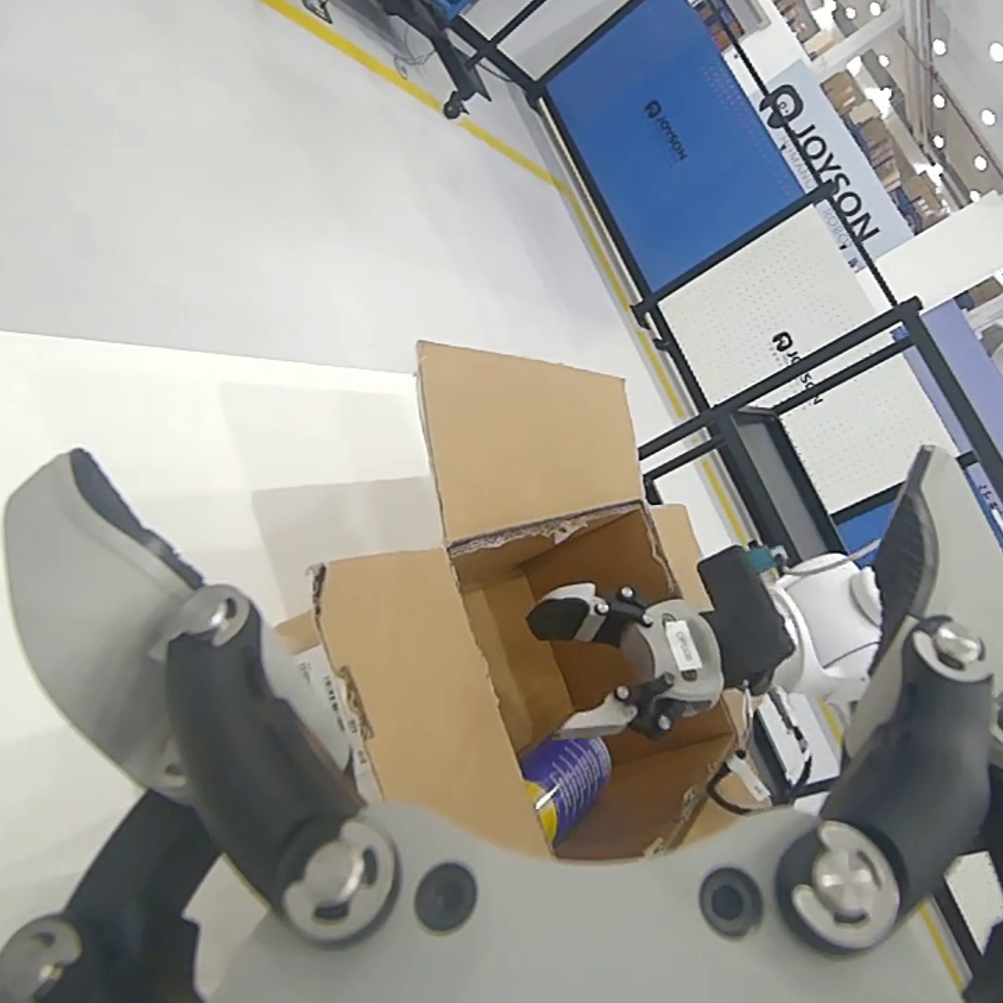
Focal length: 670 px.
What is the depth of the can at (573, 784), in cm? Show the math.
Real size ≈ 5.8 cm
Edges: (555, 738), (584, 812)
Size in the image = √((584 - 555)² + (812 - 738)²) = 79 px
Depth = focal length · real size / size in the image = 670 · 5.8 / 79 = 49.2 cm
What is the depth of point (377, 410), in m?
0.632
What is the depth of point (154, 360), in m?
0.461
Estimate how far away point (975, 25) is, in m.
4.840
